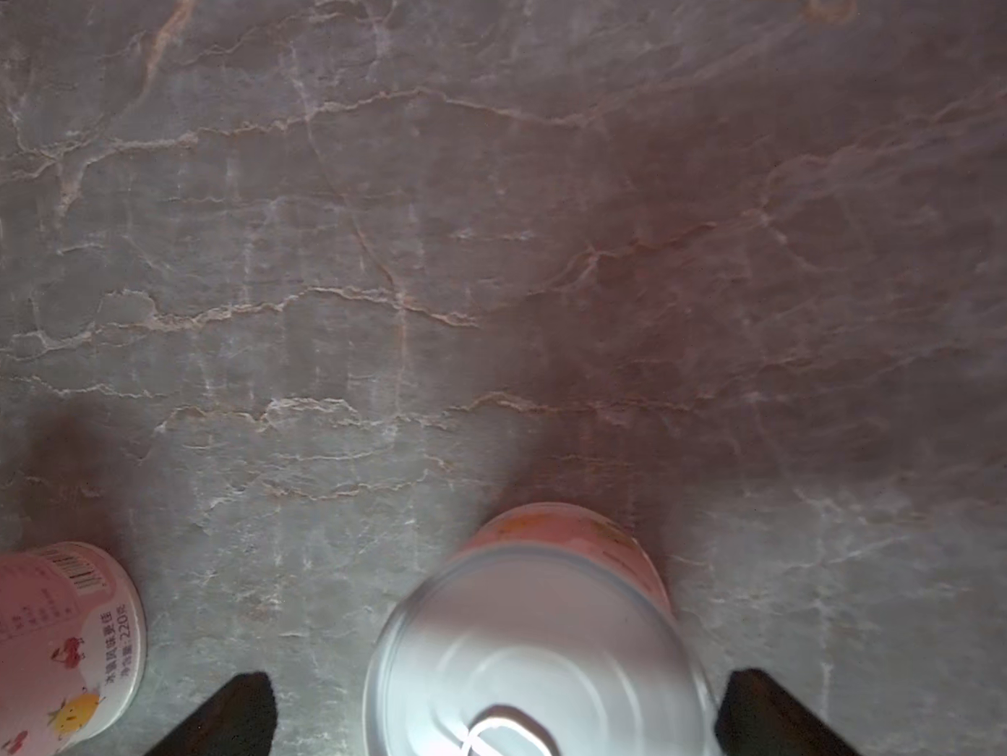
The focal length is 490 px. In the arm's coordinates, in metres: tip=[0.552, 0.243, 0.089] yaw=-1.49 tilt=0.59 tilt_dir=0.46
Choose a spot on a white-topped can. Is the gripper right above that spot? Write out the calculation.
White-topped can: pixel (543, 754)
Spot straight below the gripper: (502, 682)
Error right in the image ≈ 0.008 m
Error up in the image ≈ -0.014 m
Image right, in the arm's axes = (cos(yaw), sin(yaw)) = (cos(-1.49), sin(-1.49)) = (0.081, -0.997)
Image up, in the arm's axes = (-sin(yaw), cos(yaw)) = (0.997, 0.081)
Move = error right · image right + error up · image up = 0.008 · (0.081, -0.997) + (-0.014) · (0.997, 0.081) = (-0.013, -0.009) m
Goal = tip + move = (0.552, 0.243) + (-0.013, -0.009) = (0.539, 0.234) m
Length of the move = √((-0.013)² + (-0.009)²) = 0.016 m
Lined up (within 0.02 m)? 0.016 < 0.02, so yes
